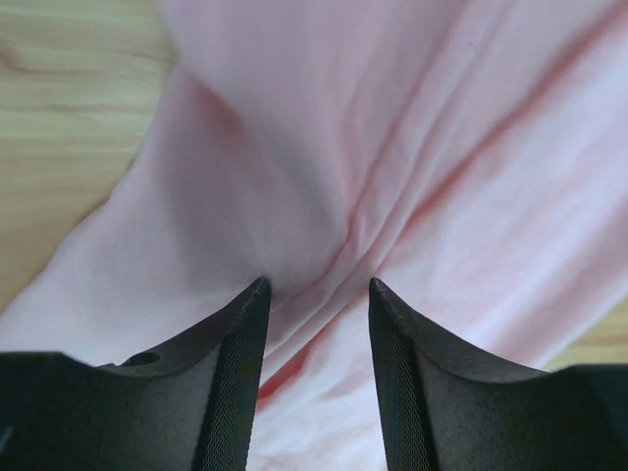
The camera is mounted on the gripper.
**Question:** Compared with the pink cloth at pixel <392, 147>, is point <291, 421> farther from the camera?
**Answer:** yes

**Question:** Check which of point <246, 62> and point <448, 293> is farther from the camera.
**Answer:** point <448, 293>

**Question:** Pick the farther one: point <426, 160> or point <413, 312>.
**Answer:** point <426, 160>

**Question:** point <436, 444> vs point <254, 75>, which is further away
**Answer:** point <254, 75>

